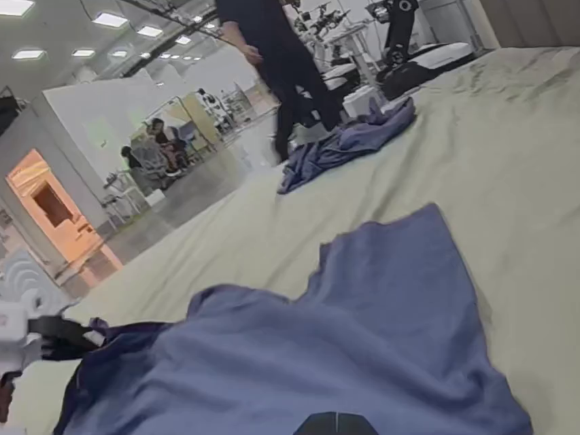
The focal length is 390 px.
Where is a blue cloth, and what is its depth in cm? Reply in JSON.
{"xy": [361, 136], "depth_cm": 79.2}
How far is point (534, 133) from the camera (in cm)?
49.0
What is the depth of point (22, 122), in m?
5.457
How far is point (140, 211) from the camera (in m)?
6.044
